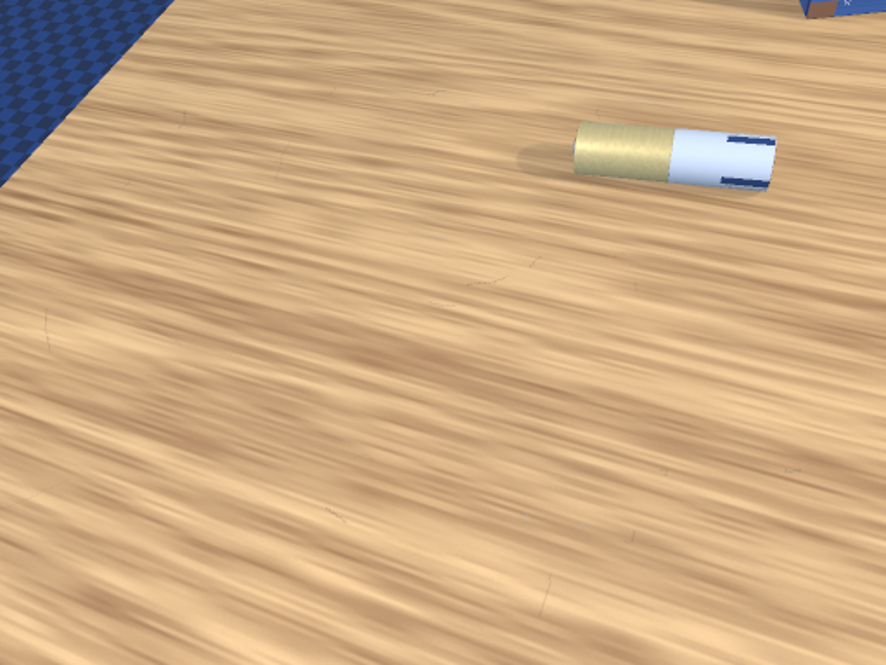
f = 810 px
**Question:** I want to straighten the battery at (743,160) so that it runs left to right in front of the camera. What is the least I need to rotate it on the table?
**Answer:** 16 degrees

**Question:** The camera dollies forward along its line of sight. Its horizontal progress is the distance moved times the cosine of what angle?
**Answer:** 54 degrees

